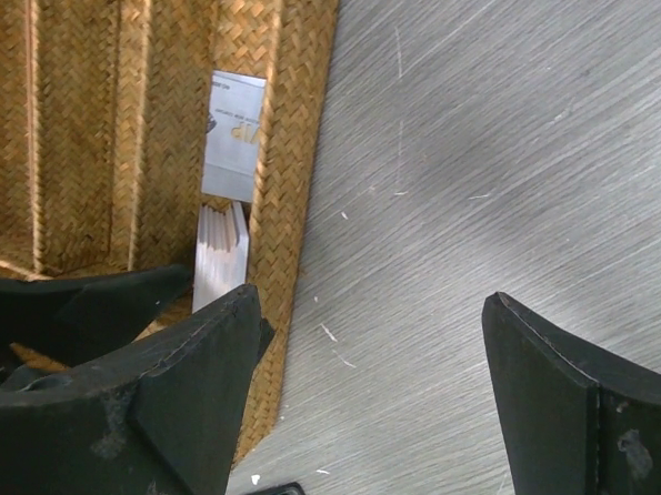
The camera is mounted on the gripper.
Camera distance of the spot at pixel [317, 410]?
13.9 in.
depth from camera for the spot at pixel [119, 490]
2.9 in.
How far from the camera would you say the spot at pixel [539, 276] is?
10.5 in.
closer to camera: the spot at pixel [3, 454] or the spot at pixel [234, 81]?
The spot at pixel [3, 454].
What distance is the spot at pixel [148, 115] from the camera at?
11.4 in.
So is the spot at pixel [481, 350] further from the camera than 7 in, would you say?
Yes.
